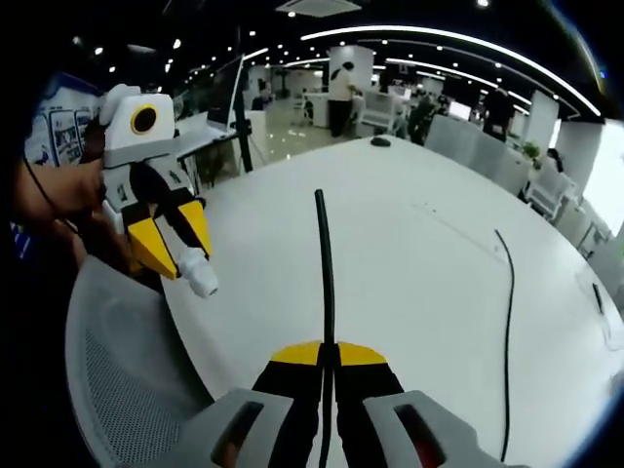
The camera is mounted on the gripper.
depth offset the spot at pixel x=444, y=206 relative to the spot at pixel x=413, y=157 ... -271 millimeters.
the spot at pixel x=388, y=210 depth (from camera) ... 475 millimeters.
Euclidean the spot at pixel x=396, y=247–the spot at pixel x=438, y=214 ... 201 millimeters.
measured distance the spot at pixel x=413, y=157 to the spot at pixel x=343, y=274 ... 709 millimeters.
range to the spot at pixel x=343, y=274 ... 336 millimeters.
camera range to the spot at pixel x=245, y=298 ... 297 millimeters.
